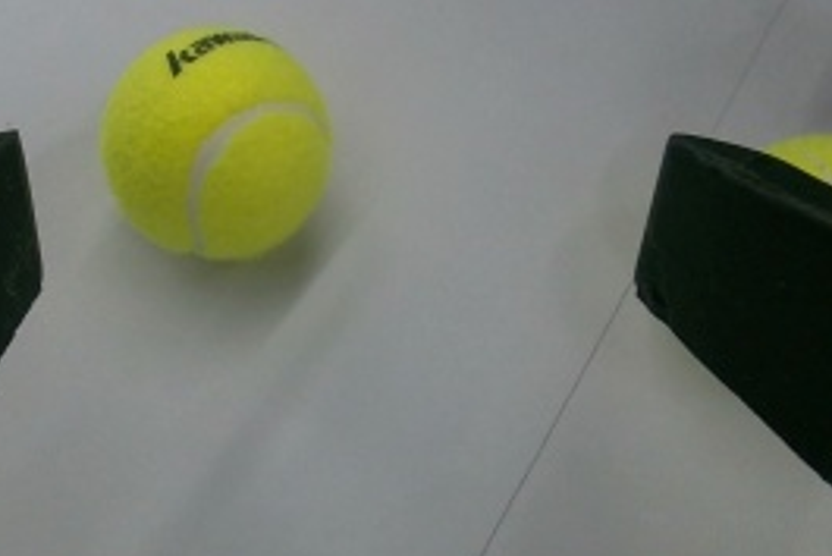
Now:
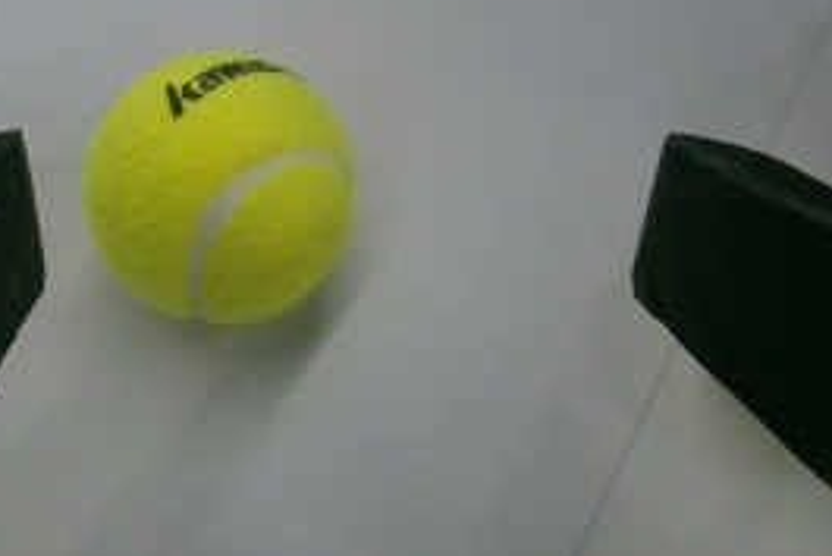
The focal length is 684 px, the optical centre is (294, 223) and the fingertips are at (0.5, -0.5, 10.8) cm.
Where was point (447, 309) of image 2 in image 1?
[424, 254]
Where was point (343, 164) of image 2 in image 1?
[318, 117]
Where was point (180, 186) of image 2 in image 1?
[179, 131]
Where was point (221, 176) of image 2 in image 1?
[212, 122]
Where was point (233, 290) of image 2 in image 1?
[226, 220]
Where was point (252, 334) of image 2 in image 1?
[248, 273]
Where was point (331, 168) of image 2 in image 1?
[306, 118]
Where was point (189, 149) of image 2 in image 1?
[186, 100]
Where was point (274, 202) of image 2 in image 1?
[257, 143]
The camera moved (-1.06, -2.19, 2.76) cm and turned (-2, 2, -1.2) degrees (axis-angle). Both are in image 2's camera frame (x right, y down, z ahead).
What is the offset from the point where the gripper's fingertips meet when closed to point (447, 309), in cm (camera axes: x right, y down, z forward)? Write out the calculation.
Same point in image 1: (424, 254)
Lens distortion: small
With the camera's turn undone = (424, 254) rotated by (2, -2, 1.2) degrees = (399, 232)
Parallax in y = 232 − 309 = -77 px
Pixels from centre = 232 − 223 = 9 px
Depth = (focal length × move down − pixels from centre × move ahead) / parallax = (684 × (-2.19) − 9 × 2.76) / (-77) = (-1497.96 − 24.84) / (-77) = -1522.8 / (-77) = 19.8 cm
Right of the camera = (x − centre x) × depth / focal length = (447 − 294) × 19.8 / 684 = 4.4 cm
Down from the camera = (y − centre y) × depth / focal length = (309 − 223) × 19.8 / 684 = 2.5 cm
Offset = (right, down, depth) − fingertips = (4.4, 2.5, 19.8) − (0.5, -0.5, 10.8) = (3.9, 3.0, 9.0) cm
Between the fingers? no
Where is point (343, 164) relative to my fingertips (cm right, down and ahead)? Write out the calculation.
Same point in image 1: (318, 117)
Lens distortion: small
With the camera's turn undone = (318, 117) rotated by (2, -2, 1.2) degrees = (297, 93)
Parallax in y = 93 − 164 = -71 px
Pixels from centre = 93 − 223 = -130 px
Depth = (focal length × move down − pixels from centre × move ahead) / parallax = (684 × (-2.19) − (-130) × 2.76) / (-71) = (-1497.96 − (-358.8)) / (-71) = -1139.16 / (-71) = 16.0 cm
Right of the camera = (x − centre x) × depth / focal length = (343 − 294) × 16.0 / 684 = 1.1 cm
Down from the camera = (y − centre y) × depth / focal length = (164 − 223) × 16.0 / 684 = -1.4 cm
Offset = (right, down, depth) − fingertips = (1.1, -1.4, 16.0) − (0.5, -0.5, 10.8) = (0.6, -0.9, 5.2) cm
Between the fingers? no
